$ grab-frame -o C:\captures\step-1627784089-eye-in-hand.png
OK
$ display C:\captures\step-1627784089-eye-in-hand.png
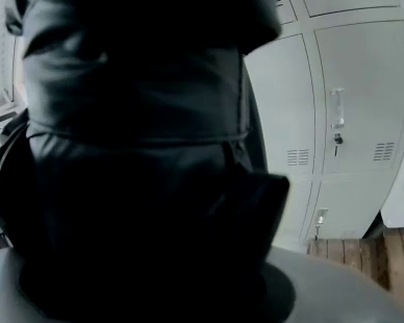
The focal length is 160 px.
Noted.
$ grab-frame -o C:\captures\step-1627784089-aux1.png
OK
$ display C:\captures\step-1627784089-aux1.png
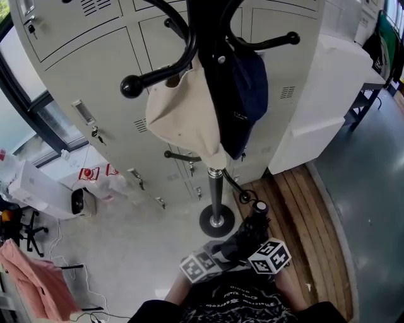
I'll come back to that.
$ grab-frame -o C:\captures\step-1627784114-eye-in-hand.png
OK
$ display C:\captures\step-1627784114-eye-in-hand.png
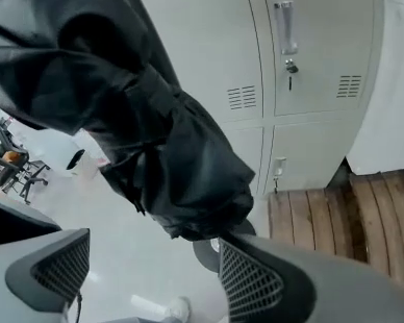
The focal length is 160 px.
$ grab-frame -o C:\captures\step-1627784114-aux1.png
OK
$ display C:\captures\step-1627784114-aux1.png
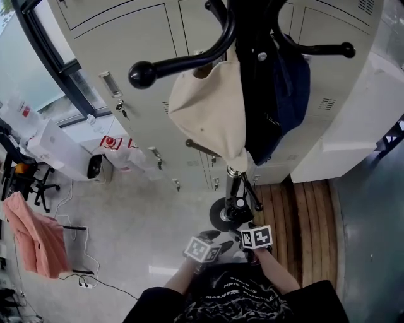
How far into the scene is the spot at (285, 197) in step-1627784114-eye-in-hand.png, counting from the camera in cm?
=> about 68.6 centimeters
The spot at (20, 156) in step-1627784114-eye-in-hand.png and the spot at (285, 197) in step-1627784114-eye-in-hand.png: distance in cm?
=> about 233.8 centimeters
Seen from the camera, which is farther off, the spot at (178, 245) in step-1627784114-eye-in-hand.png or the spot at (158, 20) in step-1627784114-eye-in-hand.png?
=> the spot at (178, 245) in step-1627784114-eye-in-hand.png
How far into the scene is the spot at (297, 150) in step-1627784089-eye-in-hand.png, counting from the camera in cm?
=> about 48.1 centimeters
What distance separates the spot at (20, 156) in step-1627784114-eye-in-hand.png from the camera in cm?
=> about 98.3 centimeters
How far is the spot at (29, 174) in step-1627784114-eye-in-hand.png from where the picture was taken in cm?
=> about 107.3 centimeters
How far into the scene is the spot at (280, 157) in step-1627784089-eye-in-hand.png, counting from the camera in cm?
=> about 52.0 centimeters
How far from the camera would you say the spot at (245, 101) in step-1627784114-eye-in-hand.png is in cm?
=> about 39.6 centimeters
